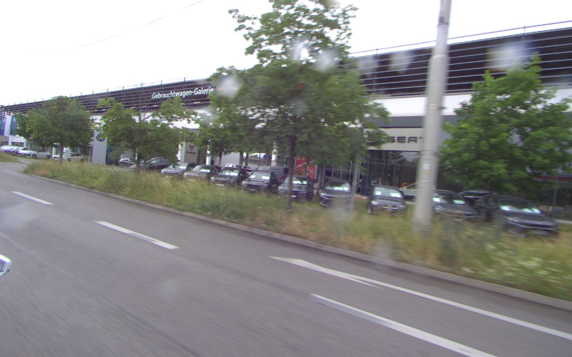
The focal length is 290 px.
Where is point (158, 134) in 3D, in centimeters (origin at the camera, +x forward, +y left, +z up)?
(1564, 686, 265)

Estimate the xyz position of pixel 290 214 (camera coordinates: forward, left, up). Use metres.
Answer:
(10.47, -0.12, -0.94)

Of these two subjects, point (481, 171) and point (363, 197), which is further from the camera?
point (363, 197)

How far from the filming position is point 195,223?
30.6 ft

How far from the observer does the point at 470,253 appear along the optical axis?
22.3 ft

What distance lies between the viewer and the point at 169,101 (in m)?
14.9

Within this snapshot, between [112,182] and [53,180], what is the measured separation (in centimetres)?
477

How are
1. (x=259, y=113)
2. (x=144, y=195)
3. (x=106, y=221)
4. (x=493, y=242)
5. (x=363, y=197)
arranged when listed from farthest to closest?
(x=363, y=197) → (x=144, y=195) → (x=259, y=113) → (x=106, y=221) → (x=493, y=242)

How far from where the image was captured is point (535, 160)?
42.8 ft

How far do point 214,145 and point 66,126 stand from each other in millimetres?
9968

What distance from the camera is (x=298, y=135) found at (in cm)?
888

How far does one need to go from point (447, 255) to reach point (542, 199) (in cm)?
2966

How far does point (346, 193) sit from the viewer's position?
15.6 metres

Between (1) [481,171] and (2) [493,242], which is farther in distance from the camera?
(1) [481,171]

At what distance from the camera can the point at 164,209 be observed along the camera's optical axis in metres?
11.2

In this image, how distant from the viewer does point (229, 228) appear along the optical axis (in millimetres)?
9218

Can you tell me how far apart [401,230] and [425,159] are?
2.04 m

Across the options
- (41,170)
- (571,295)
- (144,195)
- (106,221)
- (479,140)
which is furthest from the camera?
(41,170)

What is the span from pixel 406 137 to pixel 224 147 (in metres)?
15.2

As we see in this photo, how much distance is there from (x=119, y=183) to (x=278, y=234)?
10144 millimetres

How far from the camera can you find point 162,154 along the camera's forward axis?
1560 centimetres

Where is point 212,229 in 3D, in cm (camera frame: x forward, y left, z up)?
(859, 219, -121)

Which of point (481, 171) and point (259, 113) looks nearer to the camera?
point (259, 113)
